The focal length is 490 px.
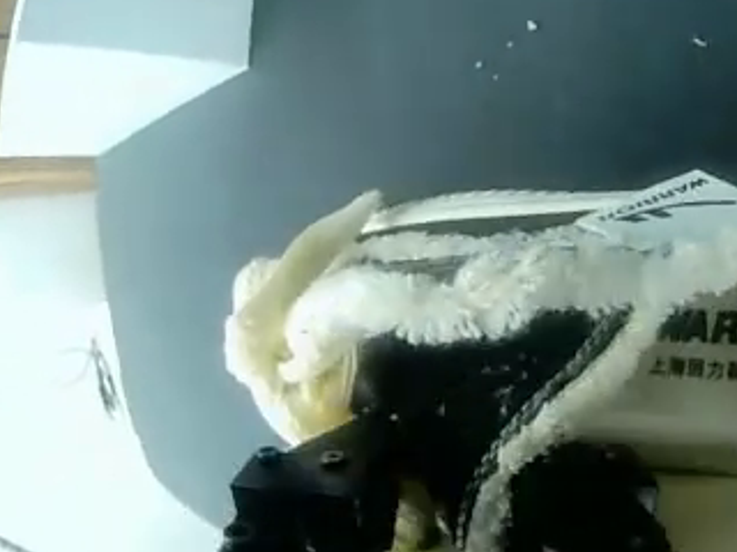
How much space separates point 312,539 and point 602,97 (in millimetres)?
141

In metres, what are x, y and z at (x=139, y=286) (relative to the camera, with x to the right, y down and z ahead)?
(-0.228, 0.014, 0.444)

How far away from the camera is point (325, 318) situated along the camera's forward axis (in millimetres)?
107

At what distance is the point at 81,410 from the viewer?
3.973 feet

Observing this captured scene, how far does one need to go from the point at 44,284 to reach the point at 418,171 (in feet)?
4.438

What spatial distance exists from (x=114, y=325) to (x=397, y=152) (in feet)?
1.640

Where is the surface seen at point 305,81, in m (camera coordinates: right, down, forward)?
(-0.034, -0.096, 0.229)

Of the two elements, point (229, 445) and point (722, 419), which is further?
point (229, 445)

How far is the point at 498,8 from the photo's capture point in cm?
15.0

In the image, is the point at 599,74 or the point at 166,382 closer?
the point at 599,74

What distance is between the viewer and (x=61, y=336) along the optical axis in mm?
1184

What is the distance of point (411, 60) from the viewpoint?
0.181 meters

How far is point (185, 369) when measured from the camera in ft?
1.259

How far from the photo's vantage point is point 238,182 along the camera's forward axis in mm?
281

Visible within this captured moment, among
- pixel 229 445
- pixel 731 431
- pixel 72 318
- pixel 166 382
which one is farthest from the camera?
pixel 72 318

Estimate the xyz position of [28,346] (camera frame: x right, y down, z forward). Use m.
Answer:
(-0.961, 0.213, 1.112)

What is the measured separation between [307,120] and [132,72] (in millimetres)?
117

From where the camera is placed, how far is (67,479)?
1.147 m

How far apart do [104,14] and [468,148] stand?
195 mm

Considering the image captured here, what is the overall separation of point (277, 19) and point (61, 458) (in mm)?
1419

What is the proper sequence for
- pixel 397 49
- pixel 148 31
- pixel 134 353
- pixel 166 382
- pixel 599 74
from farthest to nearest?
1. pixel 134 353
2. pixel 166 382
3. pixel 148 31
4. pixel 397 49
5. pixel 599 74

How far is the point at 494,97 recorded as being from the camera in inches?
6.20

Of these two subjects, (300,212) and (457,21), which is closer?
(457,21)
